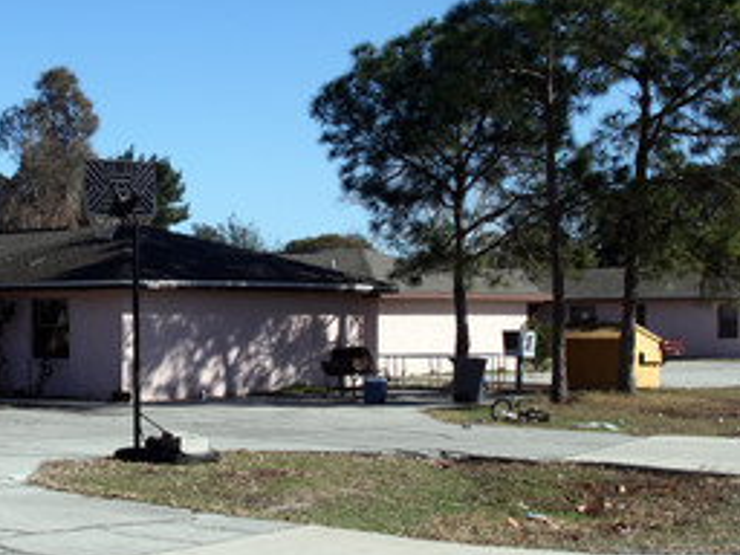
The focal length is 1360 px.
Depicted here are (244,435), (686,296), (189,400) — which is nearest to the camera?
(244,435)

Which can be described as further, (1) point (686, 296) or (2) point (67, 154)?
(2) point (67, 154)

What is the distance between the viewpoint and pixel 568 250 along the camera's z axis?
32.5 m

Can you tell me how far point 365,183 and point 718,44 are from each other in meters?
8.74

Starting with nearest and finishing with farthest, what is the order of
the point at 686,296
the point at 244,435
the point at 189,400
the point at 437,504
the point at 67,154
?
the point at 437,504 → the point at 244,435 → the point at 189,400 → the point at 686,296 → the point at 67,154

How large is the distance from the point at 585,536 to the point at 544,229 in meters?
20.6

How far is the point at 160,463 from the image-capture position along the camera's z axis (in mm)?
15308

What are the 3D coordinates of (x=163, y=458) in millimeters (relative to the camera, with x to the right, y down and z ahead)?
(-2351, 2062, 15390)

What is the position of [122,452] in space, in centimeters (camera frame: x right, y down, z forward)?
(-287, 204, 1566)

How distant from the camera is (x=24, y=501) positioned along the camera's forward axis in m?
12.5

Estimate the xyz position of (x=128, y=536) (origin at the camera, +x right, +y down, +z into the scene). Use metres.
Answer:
(-1.93, 2.08, 10.80)

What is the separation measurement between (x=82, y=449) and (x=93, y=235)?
15857 millimetres

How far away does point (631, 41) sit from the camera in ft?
94.8

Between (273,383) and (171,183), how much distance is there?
43108 mm

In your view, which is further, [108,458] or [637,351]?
[637,351]

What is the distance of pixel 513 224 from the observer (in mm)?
32759

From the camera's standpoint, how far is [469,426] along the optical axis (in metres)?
23.7

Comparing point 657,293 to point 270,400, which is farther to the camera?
point 657,293

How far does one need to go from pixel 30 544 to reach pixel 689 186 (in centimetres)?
2253

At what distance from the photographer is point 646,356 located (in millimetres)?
34078

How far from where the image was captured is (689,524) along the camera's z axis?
42.5ft

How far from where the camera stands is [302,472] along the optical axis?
15167 mm

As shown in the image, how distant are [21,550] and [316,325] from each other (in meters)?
23.5
